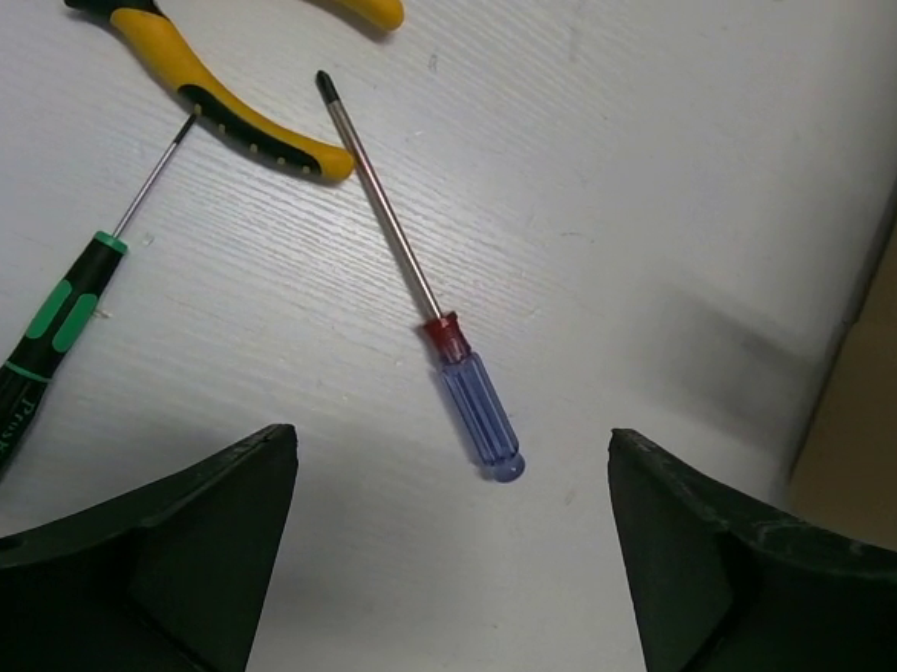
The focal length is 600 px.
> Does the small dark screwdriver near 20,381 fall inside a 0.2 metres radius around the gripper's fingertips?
Yes
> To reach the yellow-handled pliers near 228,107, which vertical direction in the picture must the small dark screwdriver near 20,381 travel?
Up
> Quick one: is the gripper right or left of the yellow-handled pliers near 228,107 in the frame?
Right
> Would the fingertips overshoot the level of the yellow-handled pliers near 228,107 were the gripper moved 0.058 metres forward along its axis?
No
